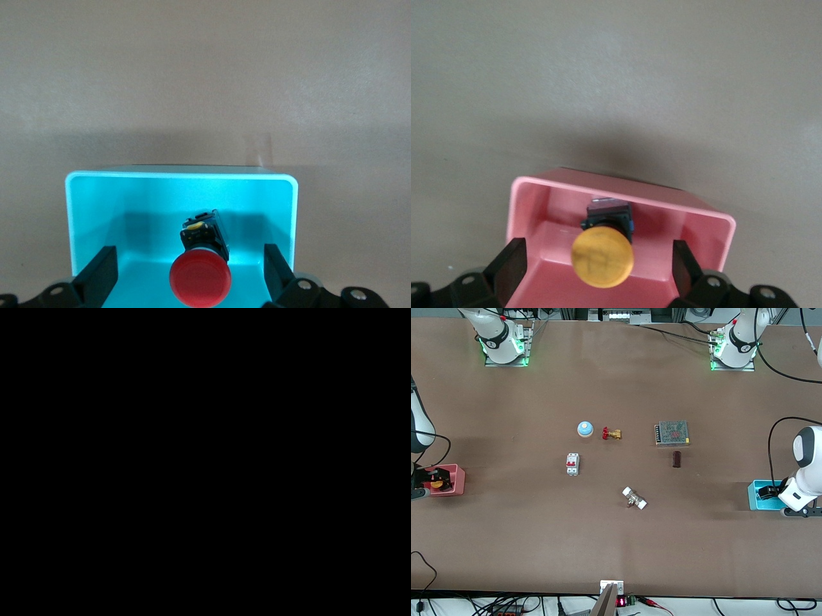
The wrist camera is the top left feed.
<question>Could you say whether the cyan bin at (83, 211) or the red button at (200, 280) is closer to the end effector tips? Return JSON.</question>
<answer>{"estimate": "red button"}</answer>
